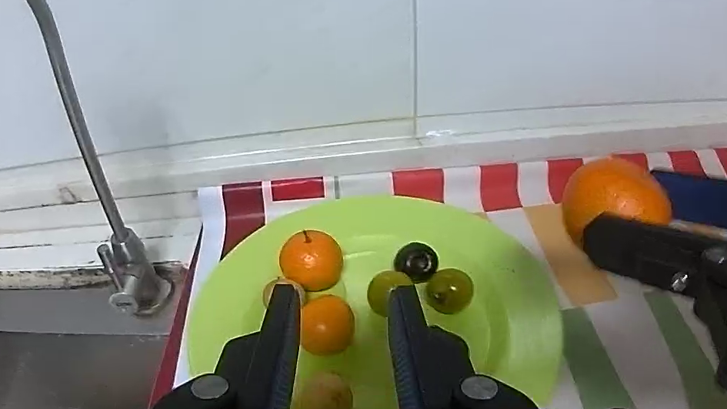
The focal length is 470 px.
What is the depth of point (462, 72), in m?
0.351
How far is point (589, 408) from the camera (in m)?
0.212
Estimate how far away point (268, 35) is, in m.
0.324
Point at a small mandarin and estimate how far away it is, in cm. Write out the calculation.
Position in the image: (327, 324)
Edges: (327, 294), (327, 355)
Size in the image = 355 - 294 = 61 px
Actual size ~ 3.4 cm
Distance from the camera = focal length * actual size / size in the image = 470 * 3.4 / 61 = 26.2 cm
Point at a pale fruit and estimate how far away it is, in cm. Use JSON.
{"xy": [327, 400], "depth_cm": 20.9}
